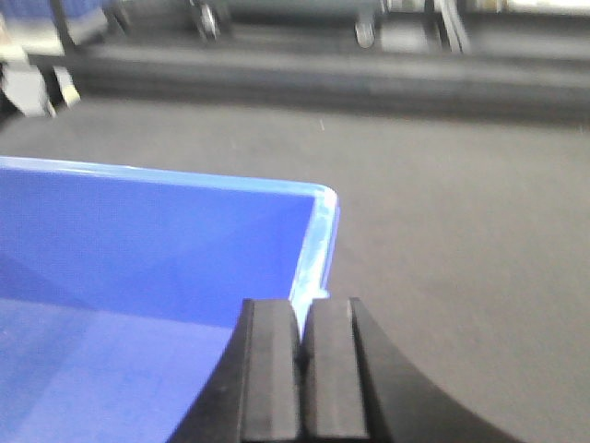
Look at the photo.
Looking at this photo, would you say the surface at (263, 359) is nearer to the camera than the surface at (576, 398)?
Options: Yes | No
Yes
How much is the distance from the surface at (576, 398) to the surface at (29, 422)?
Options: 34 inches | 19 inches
19 inches
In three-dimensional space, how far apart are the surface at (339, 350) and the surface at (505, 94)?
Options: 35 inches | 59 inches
35 inches
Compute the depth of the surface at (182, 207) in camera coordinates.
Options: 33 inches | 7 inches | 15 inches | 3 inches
15 inches
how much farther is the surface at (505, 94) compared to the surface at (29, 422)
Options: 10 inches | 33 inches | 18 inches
18 inches
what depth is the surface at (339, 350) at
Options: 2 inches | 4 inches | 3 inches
4 inches
